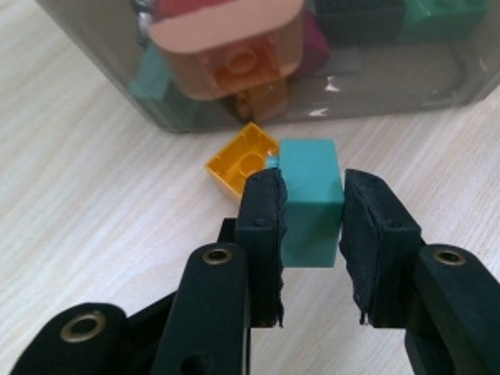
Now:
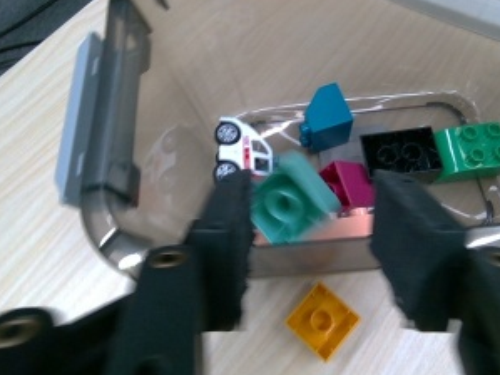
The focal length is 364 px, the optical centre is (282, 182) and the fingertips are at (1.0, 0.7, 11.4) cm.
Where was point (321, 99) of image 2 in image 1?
out of view
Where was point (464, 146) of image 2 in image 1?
out of view
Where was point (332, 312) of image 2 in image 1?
[264, 156]
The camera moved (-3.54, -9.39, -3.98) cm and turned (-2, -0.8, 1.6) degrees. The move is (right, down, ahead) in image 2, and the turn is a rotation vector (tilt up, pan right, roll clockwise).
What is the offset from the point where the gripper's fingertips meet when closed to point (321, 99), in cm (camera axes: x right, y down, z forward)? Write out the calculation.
Same point in image 1: out of view, so can't triangulate
Depth by eye ≈ 24.4 cm
Right of the camera = (x − centre x) × depth / focal length = (321 − 282) × 24.4 / 364 = 2.6 cm
Down from the camera = (y − centre y) × depth / focal length = (99 − 182) × 24.4 / 364 = -5.6 cm
From the fingertips = (right, down, depth) − fingertips = (2.6, -5.6, 24.4) − (1.0, 0.7, 11.4) = (1.6, -6.3, 13.0) cm
Between the fingers? no
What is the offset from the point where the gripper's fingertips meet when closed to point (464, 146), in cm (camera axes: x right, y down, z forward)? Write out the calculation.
Same point in image 1: out of view, so can't triangulate
Depth by eye ≈ 23.8 cm
Right of the camera = (x − centre x) × depth / focal length = (464 − 282) × 23.8 / 364 = 11.9 cm
Down from the camera = (y − centre y) × depth / focal length = (146 − 182) × 23.8 / 364 = -2.4 cm
From the fingertips = (right, down, depth) − fingertips = (11.9, -2.4, 23.8) − (1.0, 0.7, 11.4) = (10.9, -3.1, 12.4) cm
Between the fingers? no
